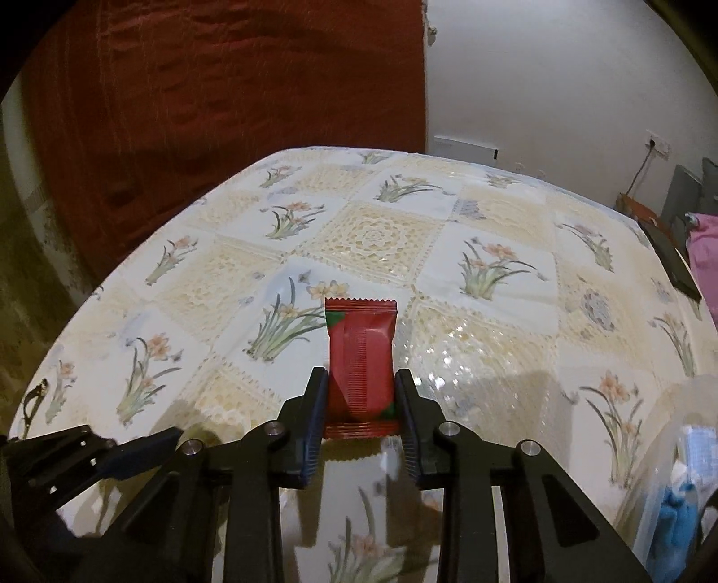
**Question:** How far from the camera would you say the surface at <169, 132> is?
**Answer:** ~39.6 cm.

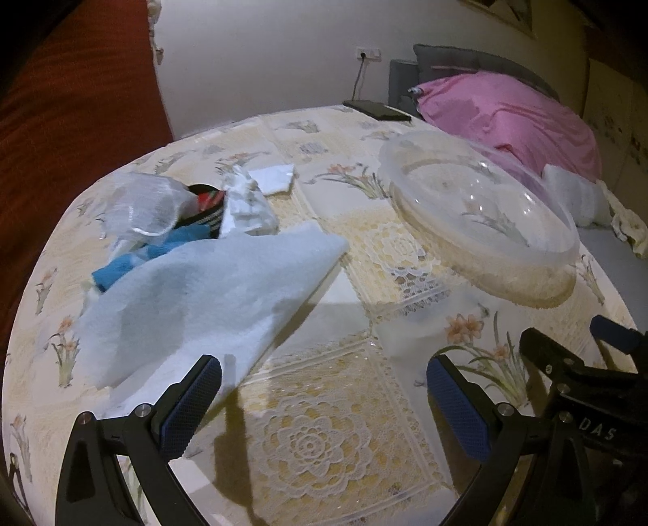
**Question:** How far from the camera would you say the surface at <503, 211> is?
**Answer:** ~21.5 cm.

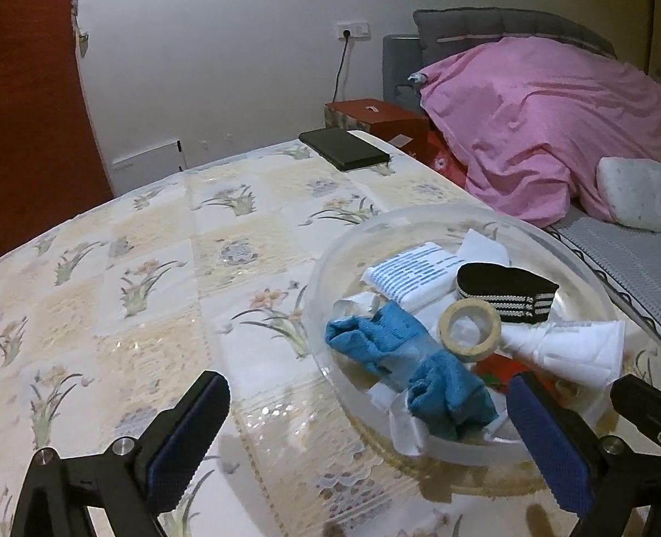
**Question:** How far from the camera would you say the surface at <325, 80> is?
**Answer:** ~157.2 cm.

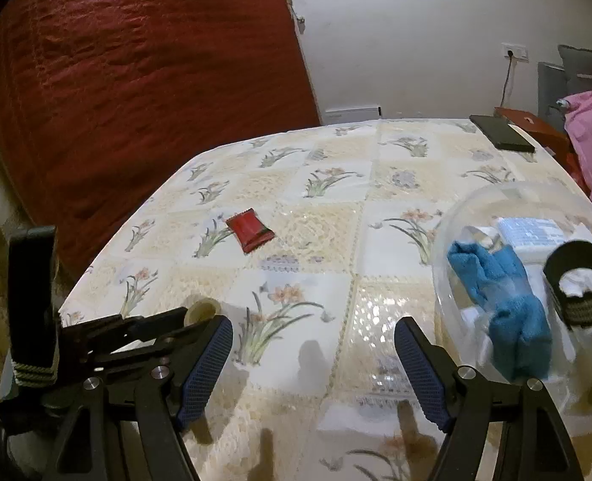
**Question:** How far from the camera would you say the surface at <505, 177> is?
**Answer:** ~24.5 cm.

